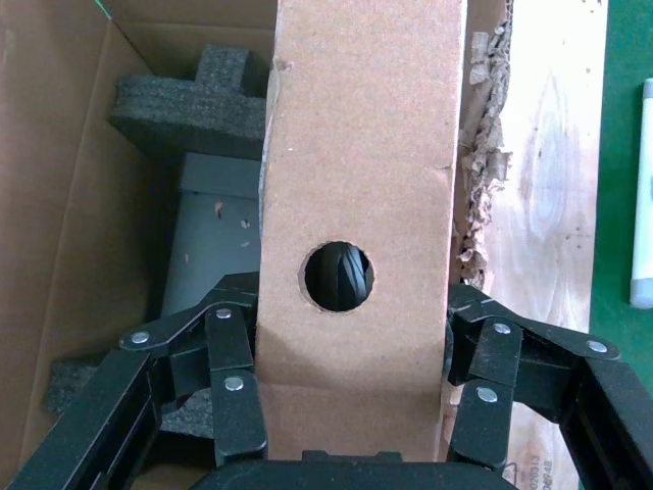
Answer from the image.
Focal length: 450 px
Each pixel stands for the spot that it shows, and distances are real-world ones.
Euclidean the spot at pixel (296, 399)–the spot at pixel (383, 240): 4.9 centimetres
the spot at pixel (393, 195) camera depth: 11.9 centimetres
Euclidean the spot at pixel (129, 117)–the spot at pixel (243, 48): 11.7 centimetres
